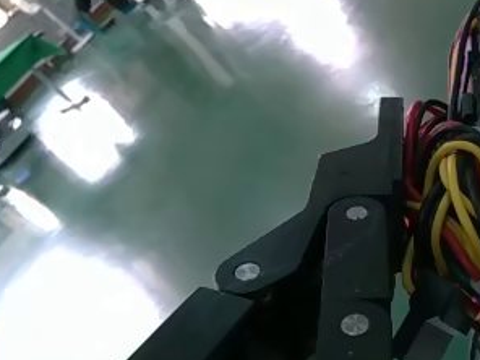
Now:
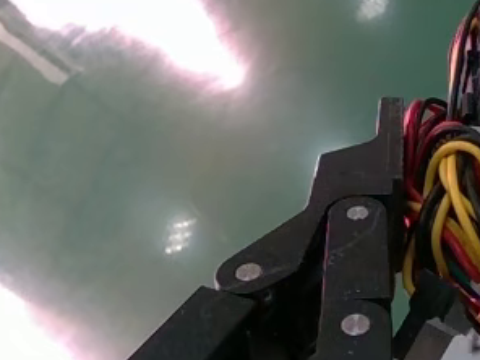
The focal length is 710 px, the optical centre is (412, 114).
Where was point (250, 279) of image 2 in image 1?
on the gripper
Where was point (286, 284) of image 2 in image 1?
on the gripper
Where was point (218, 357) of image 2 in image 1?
on the gripper
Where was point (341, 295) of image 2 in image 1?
on the gripper
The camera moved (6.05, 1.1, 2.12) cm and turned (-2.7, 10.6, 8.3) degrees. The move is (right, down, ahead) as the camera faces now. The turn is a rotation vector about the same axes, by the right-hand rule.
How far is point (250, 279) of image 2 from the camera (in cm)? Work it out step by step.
Match in image 1: it moves with the camera, so can't triangulate
Estimated depth: about 9.5 cm
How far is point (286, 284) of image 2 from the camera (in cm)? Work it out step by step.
Match in image 1: it moves with the camera, so can't triangulate
Estimated depth: about 9.7 cm
